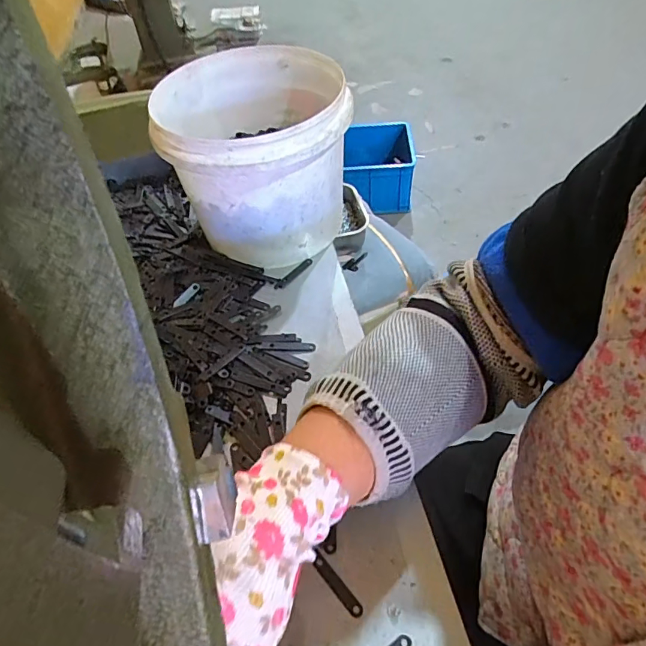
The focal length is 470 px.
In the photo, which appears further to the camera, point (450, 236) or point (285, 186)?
point (450, 236)

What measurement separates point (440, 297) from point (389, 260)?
1.885ft

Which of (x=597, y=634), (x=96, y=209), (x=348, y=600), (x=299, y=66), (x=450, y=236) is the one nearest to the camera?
(x=96, y=209)

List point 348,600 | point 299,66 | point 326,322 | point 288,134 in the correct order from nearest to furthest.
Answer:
point 348,600 → point 288,134 → point 326,322 → point 299,66

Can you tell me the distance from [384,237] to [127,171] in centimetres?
47.7

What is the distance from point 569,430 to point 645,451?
46mm

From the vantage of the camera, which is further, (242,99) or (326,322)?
(242,99)

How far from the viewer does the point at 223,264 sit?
50.6cm

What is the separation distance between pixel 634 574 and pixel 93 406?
24.0 cm

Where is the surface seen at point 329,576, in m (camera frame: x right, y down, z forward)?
(0.004, 0.170, 0.313)

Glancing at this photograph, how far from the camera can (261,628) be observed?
0.200m

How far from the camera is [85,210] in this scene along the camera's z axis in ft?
0.362

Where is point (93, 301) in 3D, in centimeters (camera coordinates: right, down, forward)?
(-5.8, -0.5, 12.0)

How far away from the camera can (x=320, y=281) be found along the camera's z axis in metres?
0.488

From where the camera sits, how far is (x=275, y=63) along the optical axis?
0.502m

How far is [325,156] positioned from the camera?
16.92 inches

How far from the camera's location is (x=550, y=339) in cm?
27.8

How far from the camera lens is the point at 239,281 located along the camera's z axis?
491 mm

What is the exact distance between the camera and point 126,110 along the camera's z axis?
4.946 feet

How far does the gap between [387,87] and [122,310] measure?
268.3 centimetres

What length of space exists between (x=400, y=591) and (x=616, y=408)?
189 mm

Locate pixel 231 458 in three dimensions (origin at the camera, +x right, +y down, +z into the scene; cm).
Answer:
(-7.2, 10.7, 37.1)

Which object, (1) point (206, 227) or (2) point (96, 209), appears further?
(1) point (206, 227)
